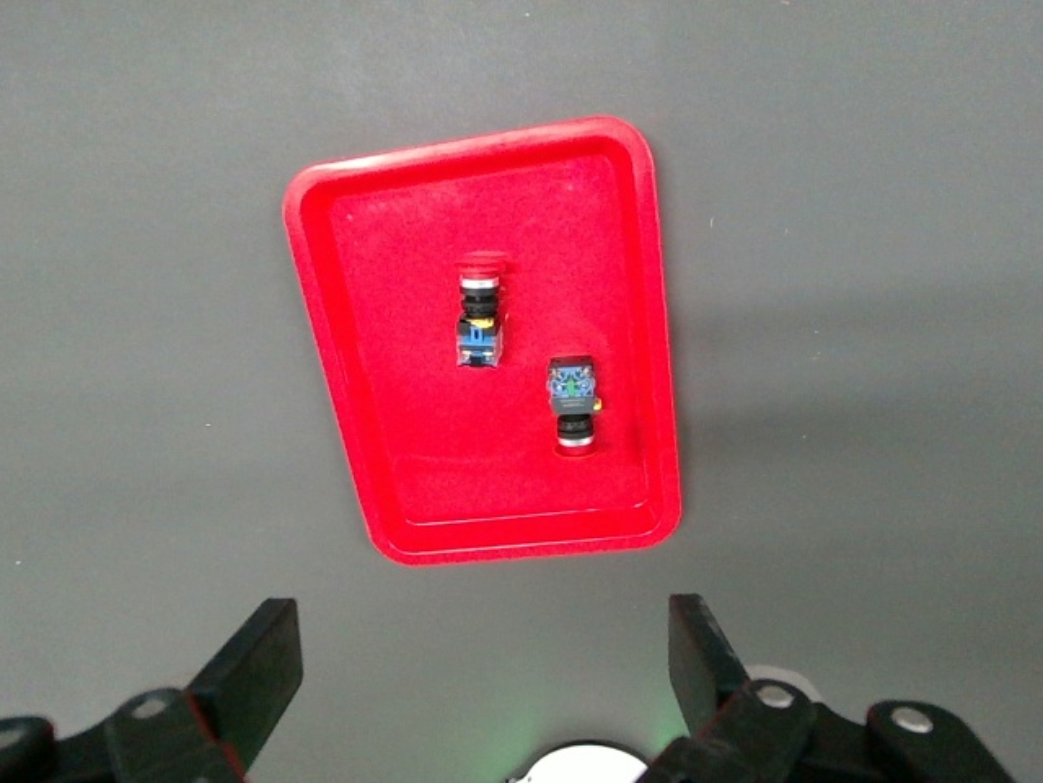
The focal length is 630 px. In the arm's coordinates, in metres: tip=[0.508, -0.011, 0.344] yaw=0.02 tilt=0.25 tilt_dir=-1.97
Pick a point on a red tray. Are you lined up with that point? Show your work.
Red tray: at (458, 468)
Spot straight below the gripper: (559, 336)
Error right in the picture: about -0.087 m
Error up in the picture: about -0.116 m
Picture right, in the arm's axes = (cos(yaw), sin(yaw)) = (cos(0.02), sin(0.02)) = (1.000, 0.020)
Picture up, in the arm's axes = (-sin(yaw), cos(yaw)) = (-0.020, 1.000)
Move = error right * picture right + error up * picture up = -0.087 * (1.000, 0.020) + (-0.116) * (-0.020, 1.000) = (-0.085, -0.118) m
New position = tip + move = (0.508, -0.011) + (-0.085, -0.118) = (0.423, -0.129) m
Distance to move = sqrt((-0.085)^2 + (-0.118)^2) = 0.145 m
Lined up (within 0.02 m)? 0.145 >= 0.02, so no
